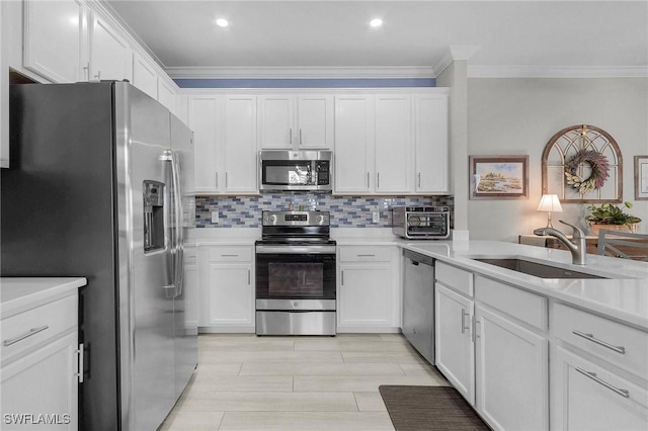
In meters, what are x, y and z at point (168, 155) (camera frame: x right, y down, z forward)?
(-0.88, -0.34, 1.98)

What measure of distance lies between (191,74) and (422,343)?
3653 mm

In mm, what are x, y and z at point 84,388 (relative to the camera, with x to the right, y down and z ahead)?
(-1050, 757, 1526)

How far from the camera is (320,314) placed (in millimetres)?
3391

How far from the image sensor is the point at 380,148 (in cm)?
373

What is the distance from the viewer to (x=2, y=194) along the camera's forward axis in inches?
60.3

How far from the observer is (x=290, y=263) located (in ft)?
11.1

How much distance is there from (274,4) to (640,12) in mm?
3040

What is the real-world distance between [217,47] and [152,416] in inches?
123

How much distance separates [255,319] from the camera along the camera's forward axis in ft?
11.2

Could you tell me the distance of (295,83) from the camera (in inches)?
157

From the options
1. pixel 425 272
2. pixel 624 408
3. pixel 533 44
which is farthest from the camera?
pixel 533 44

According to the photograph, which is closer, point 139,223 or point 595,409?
point 595,409

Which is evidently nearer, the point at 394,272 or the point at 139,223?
the point at 139,223

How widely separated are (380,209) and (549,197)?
1854mm

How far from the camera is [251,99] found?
12.1 feet

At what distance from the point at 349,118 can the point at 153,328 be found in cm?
277

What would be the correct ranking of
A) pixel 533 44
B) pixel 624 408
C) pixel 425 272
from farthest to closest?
pixel 533 44 > pixel 425 272 > pixel 624 408

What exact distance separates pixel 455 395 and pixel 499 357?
2.56ft

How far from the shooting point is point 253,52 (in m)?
3.51

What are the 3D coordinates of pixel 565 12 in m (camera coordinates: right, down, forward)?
(2.01, -1.69, 2.90)

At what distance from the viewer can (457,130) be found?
11.9 feet
